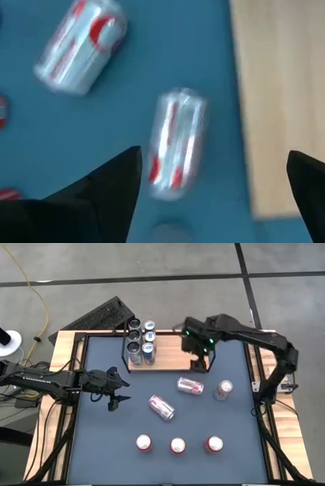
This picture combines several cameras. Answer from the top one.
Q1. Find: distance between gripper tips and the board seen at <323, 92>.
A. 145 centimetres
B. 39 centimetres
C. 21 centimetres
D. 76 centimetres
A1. C

